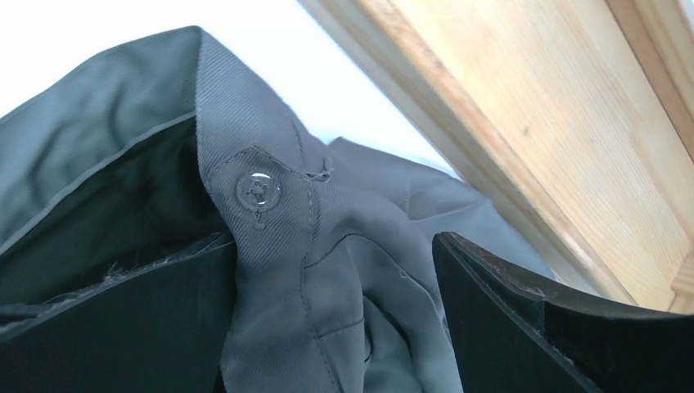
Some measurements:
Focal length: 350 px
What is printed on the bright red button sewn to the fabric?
The button isn't bright red; it is a greyish, see-through-looking one that blends in with the dark cloth.
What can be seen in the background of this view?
The background is a bright white surface with light-coloured wood running diagonally along the right side.
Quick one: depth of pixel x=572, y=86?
around 31.1 centimeters
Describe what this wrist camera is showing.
A dark grey garment with a buttoned band and visible stitching is bunched up in front of the camera. Two dark gripper fingers reach in from the lower left and lower right. Behind the garment are a plain white area and some pale wooden boards.
